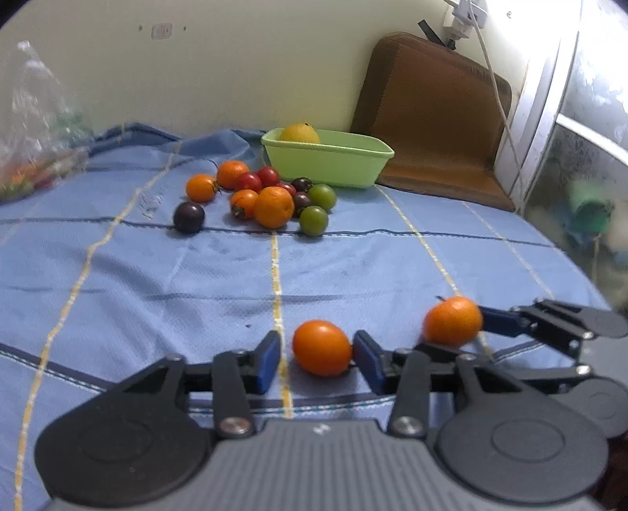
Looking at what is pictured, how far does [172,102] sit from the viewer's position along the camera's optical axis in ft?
1.225

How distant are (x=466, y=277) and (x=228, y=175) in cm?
27.4

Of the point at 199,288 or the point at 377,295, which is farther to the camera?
the point at 377,295

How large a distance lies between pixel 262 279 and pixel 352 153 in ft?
0.669

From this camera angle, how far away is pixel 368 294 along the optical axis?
0.215 meters

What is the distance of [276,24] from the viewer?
332 millimetres

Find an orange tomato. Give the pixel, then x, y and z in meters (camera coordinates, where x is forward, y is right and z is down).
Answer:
(322, 348), at (0.138, 0.000, 0.038)

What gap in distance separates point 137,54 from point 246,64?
0.615ft

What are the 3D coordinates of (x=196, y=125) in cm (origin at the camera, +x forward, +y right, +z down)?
(41.4, -20.8, -24.0)

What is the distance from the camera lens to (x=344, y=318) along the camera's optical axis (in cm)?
19.2

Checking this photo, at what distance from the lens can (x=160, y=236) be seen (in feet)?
0.734

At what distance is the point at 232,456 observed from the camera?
0.164 ft

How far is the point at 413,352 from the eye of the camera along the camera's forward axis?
10.5 centimetres

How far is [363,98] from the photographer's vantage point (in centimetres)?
44.0

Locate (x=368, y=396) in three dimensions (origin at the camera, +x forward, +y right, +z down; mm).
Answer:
(151, 26, 70)

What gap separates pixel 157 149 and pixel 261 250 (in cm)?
31.5

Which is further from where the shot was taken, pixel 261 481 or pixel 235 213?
pixel 235 213

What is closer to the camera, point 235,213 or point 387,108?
point 235,213
